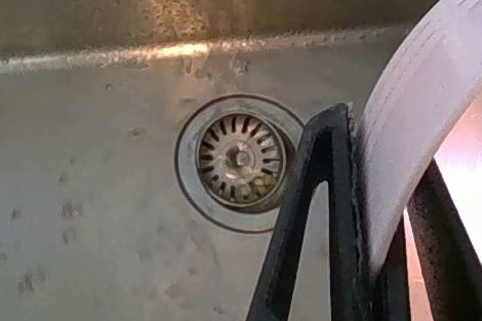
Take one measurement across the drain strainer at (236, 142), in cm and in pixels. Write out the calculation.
Actual size ≈ 11.1 cm
Edges: (213, 221), (251, 96)
Size in pixels = sqrt((251 - 213)^2 + (221 - 96)^2) = 131 px
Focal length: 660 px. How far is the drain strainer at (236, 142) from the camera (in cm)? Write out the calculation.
Distance = focal length * actual size / size in pixels = 660 * 11.1 / 131 = 55.9 cm
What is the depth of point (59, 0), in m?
0.46
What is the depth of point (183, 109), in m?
0.54
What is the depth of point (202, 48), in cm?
55.5
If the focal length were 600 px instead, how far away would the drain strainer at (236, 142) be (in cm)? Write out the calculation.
Distance = focal length * actual size / size in pixels = 600 * 11.1 / 131 = 50.8 cm
